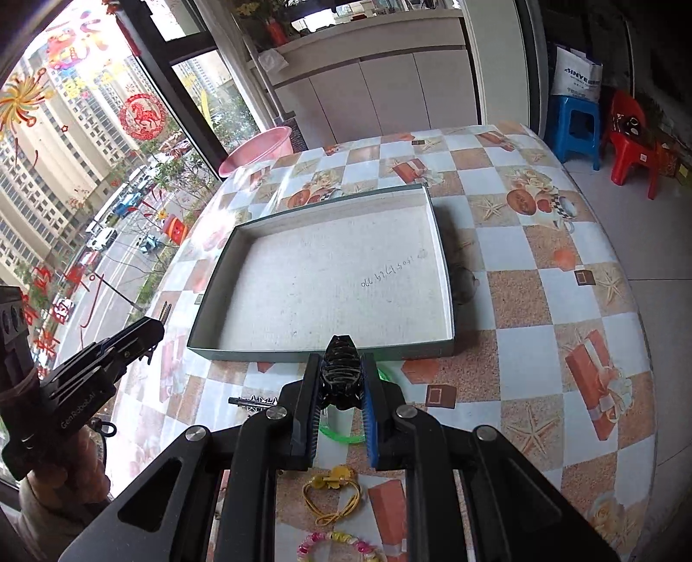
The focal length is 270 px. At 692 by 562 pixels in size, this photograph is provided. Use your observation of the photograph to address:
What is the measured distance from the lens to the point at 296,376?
256 mm

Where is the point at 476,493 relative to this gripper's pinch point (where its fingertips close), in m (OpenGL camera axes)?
(0.035, -0.015, 0.082)

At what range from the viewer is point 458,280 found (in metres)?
0.254

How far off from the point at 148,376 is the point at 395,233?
0.414m

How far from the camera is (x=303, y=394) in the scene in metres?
0.085

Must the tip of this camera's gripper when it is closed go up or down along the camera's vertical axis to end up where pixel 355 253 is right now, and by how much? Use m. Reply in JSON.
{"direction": "up", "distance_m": 0.086}

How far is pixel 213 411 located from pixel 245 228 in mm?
271

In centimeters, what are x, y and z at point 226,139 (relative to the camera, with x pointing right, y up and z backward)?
(-62.2, 86.4, -119.7)

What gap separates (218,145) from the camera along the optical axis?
108.9 cm

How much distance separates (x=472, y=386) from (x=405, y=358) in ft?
0.211

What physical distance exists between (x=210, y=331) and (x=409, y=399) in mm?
255

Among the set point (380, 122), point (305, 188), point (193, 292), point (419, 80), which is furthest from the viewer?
point (380, 122)

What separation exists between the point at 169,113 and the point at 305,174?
101.1cm

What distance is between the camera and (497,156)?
13.15 inches

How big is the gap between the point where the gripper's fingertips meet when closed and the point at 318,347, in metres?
0.136

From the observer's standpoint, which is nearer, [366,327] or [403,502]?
[403,502]

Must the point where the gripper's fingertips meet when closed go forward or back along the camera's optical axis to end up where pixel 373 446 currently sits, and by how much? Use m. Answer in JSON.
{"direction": "back", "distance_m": 0.062}

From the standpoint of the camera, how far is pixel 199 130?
3.158 feet

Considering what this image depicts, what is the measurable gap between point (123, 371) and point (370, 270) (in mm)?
255

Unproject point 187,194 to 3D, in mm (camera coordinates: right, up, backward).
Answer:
(-712, 471, -1038)

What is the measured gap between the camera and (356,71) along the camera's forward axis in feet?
3.356

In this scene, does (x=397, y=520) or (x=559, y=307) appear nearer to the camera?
(x=397, y=520)

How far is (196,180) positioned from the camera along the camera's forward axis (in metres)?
1.080

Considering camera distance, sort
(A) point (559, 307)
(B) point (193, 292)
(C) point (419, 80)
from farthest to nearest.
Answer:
(C) point (419, 80), (B) point (193, 292), (A) point (559, 307)

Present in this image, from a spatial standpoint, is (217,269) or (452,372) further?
(217,269)

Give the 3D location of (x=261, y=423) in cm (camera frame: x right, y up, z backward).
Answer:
(-2.3, -3.8, -6.9)

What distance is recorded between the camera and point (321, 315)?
0.281m
